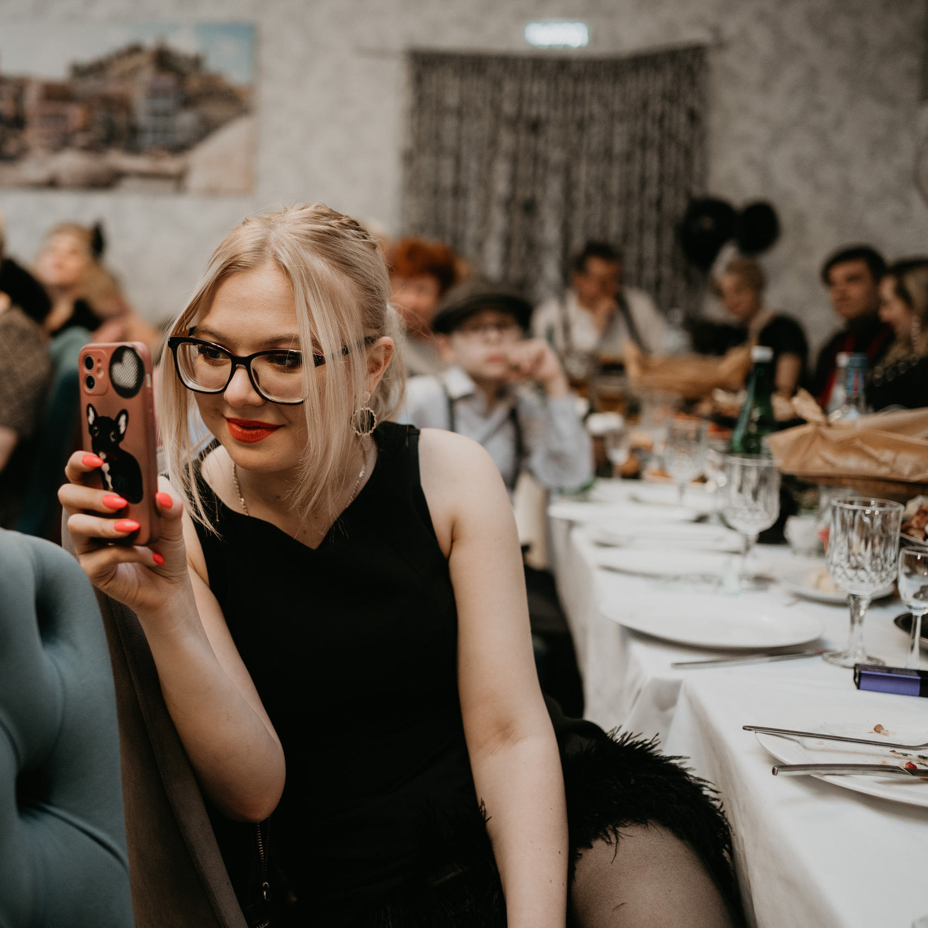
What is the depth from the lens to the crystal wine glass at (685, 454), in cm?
255.8
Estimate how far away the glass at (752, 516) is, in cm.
186.6
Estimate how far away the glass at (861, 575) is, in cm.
151.1
